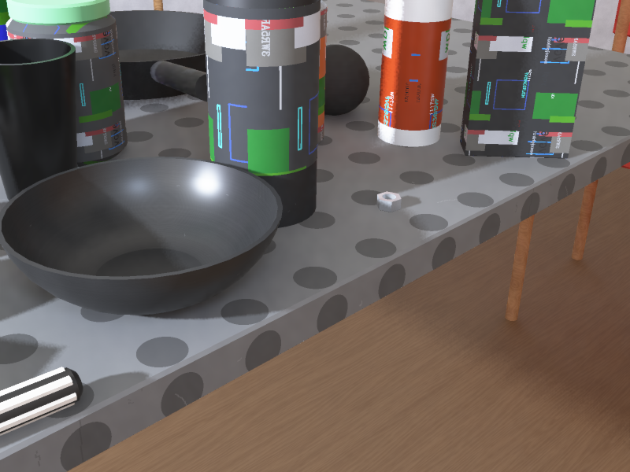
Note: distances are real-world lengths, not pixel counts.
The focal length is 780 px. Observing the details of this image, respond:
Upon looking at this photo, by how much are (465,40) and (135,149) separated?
546 millimetres

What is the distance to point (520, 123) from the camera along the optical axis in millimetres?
658

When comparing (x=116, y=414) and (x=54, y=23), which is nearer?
(x=116, y=414)

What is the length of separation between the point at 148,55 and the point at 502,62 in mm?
464

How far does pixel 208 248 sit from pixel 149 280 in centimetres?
11.8

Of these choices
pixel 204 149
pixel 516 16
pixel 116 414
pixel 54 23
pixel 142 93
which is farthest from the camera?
pixel 142 93

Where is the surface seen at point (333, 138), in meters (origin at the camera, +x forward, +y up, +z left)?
(0.707, 0.088, -0.017)

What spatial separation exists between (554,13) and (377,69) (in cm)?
31.6

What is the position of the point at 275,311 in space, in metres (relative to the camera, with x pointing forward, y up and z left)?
(0.453, -0.043, 0.023)

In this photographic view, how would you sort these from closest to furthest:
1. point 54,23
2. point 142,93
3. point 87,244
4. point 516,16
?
1. point 87,244
2. point 54,23
3. point 516,16
4. point 142,93

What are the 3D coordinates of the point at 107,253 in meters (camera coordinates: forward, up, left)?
(0.500, -0.011, 0.132)

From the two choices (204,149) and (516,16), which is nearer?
(516,16)

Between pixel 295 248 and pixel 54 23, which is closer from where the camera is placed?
pixel 295 248

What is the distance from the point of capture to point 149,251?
50.5 cm

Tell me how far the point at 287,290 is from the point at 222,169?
0.329 feet

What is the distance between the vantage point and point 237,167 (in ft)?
1.728

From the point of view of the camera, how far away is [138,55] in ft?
3.051

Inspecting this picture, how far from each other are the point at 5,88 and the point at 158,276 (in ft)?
0.710

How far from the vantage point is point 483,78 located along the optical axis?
64.2cm

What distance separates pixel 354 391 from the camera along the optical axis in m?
1.569

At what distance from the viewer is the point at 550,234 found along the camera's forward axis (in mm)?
2195

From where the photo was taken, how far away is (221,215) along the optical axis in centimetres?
51.6

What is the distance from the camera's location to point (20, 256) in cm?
40.5
